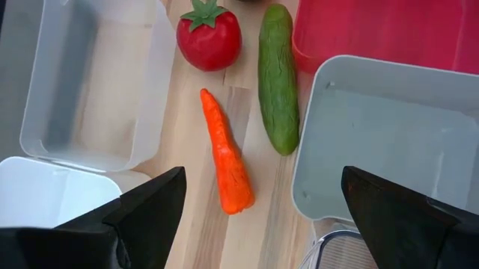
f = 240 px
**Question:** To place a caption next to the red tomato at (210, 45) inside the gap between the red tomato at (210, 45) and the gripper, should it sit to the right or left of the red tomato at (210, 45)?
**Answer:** Right.

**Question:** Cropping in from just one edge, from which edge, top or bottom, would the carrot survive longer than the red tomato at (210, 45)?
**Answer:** Top.

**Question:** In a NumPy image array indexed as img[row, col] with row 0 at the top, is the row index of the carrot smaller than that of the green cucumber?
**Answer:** No.

